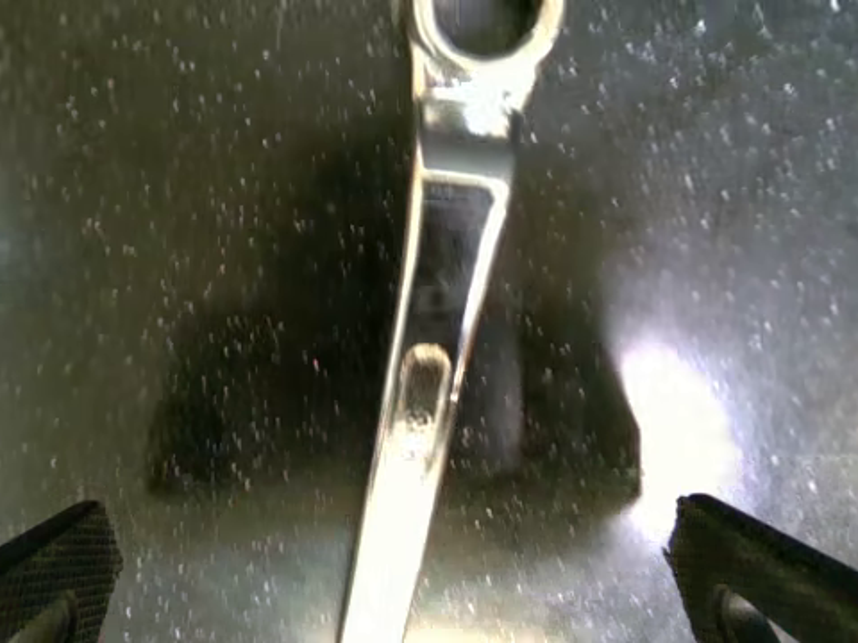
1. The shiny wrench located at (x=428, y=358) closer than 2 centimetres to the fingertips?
No
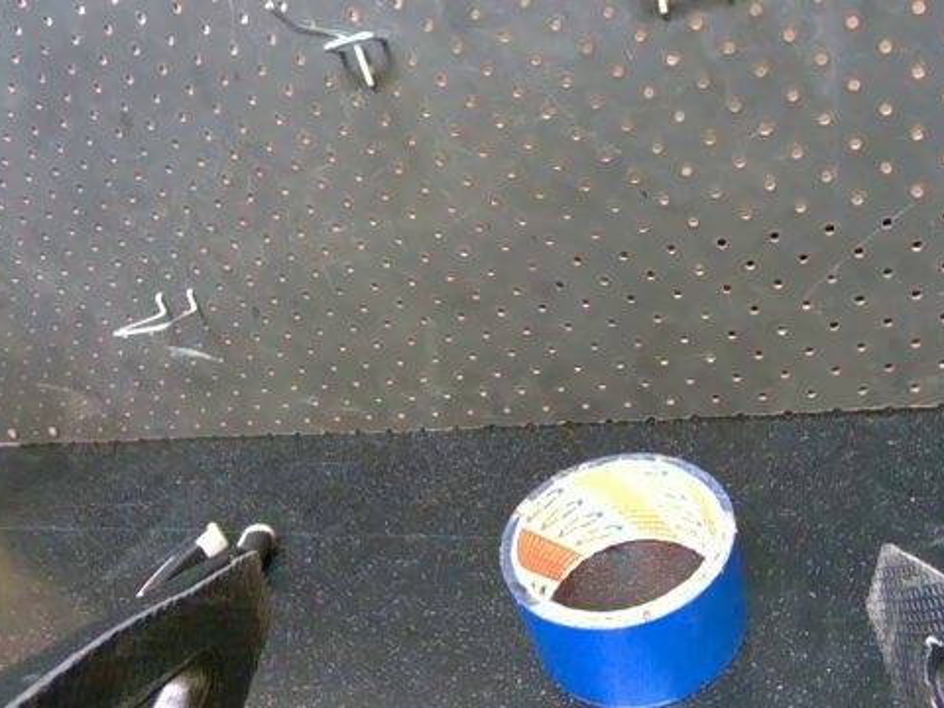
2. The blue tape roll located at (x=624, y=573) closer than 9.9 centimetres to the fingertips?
No
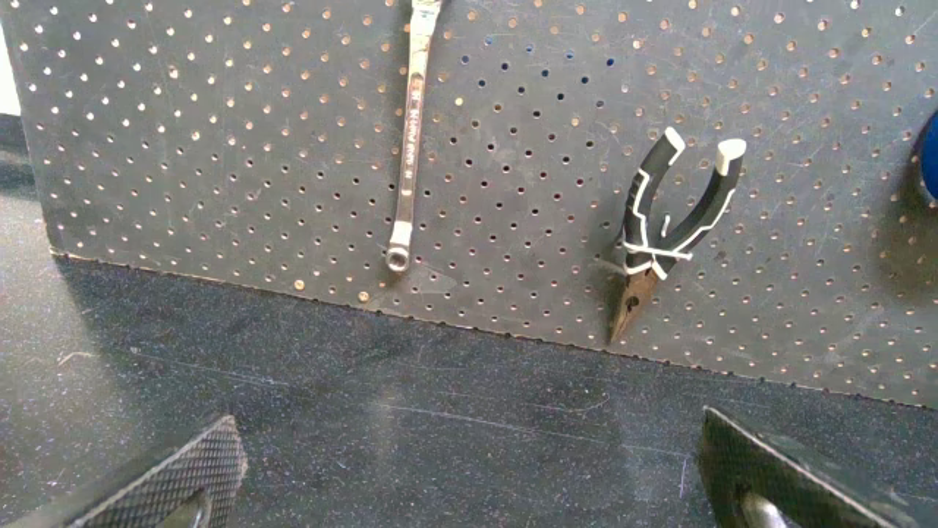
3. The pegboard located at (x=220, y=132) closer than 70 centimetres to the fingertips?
Yes
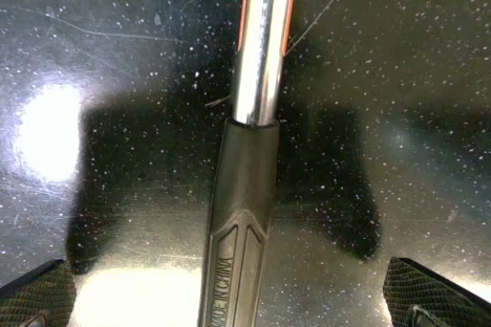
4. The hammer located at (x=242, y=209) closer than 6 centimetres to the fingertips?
Yes
